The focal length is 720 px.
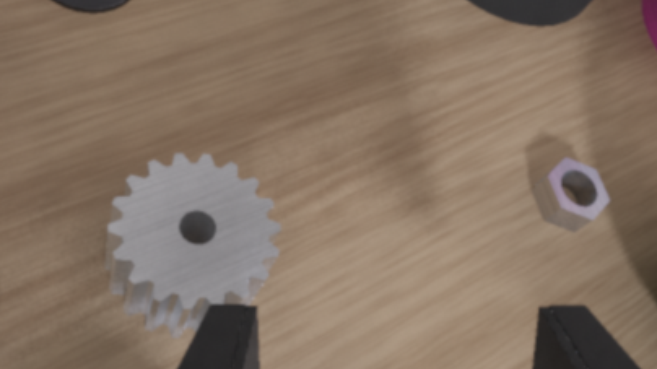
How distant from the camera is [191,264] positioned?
13.4 centimetres

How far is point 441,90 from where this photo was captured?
0.655 feet

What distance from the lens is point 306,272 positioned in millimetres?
162

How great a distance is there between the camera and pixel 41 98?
0.162 meters

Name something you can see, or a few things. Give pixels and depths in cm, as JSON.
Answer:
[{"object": "nut", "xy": [579, 187], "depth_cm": 19.4}, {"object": "gear", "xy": [182, 264], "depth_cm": 13.3}]

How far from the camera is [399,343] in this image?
16.0 cm

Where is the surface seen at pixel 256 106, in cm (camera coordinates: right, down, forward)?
(-1.8, -1.9, 17.9)

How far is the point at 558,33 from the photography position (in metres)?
0.226

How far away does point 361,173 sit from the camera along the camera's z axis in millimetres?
179

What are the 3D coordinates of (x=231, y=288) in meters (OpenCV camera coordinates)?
(-0.018, 0.020, 0.134)

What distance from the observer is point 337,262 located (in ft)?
0.542
